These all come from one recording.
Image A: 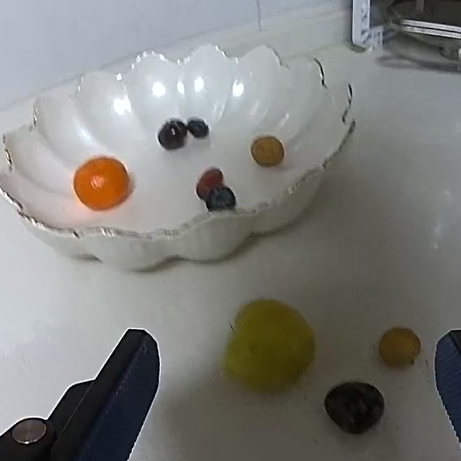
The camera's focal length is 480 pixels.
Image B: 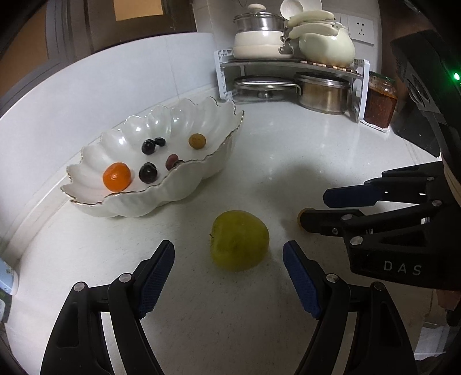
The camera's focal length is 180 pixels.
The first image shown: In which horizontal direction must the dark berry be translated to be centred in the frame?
left
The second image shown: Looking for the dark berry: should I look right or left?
left
